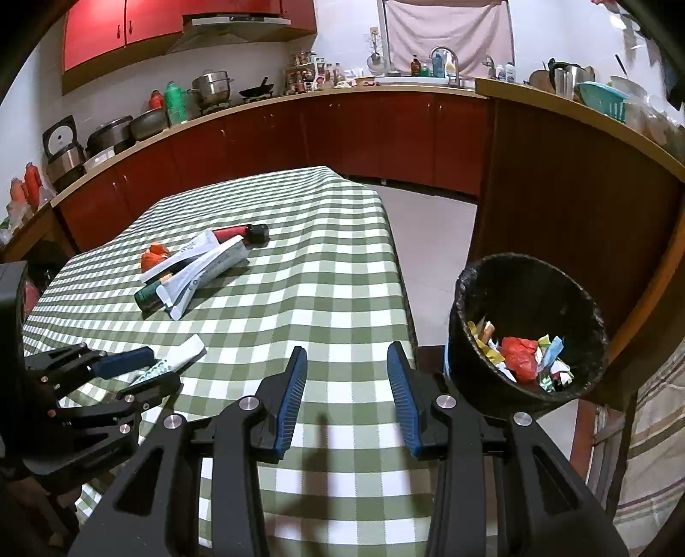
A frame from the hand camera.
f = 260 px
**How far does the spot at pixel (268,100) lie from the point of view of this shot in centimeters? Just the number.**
139.9

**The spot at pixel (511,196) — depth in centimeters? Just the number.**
48.5

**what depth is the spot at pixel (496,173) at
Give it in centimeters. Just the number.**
47.4

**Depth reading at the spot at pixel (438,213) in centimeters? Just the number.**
150.6

